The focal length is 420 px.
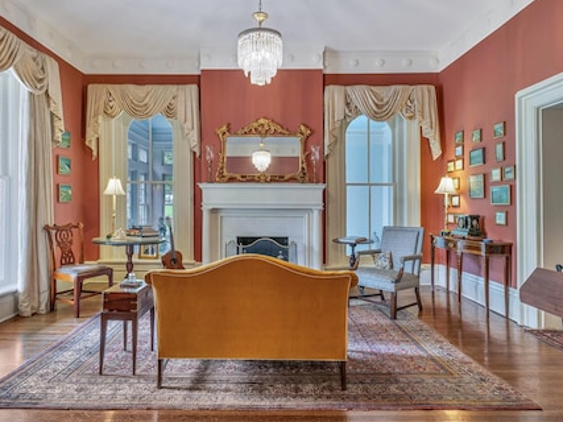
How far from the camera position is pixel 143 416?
2.40 meters

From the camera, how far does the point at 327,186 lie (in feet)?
20.3

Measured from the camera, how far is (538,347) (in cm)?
365

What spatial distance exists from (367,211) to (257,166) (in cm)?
183

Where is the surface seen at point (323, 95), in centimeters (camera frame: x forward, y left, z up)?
(603, -60, 167)

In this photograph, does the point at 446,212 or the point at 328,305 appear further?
the point at 446,212

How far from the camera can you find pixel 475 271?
5.23 metres

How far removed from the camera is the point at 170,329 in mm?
2685

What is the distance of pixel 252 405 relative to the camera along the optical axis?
8.35ft

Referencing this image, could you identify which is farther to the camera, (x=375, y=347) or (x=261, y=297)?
(x=375, y=347)

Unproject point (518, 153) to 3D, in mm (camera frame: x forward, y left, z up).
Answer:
(4378, -2410, 589)

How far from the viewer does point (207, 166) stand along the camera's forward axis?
5.97m

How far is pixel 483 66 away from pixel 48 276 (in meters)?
5.68

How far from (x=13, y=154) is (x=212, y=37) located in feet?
9.34

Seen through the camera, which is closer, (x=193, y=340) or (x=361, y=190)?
(x=193, y=340)

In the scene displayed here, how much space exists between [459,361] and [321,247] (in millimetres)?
2821

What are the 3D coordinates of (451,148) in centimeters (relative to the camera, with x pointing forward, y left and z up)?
(595, -236, 88)

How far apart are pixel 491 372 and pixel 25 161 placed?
15.9ft

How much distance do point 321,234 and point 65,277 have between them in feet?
10.8

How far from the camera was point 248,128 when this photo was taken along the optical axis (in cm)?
594

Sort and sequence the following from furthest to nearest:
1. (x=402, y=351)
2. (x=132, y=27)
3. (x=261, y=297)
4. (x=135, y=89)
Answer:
1. (x=135, y=89)
2. (x=132, y=27)
3. (x=402, y=351)
4. (x=261, y=297)

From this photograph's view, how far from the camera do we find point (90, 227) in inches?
237

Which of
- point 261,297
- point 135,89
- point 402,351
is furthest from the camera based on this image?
point 135,89
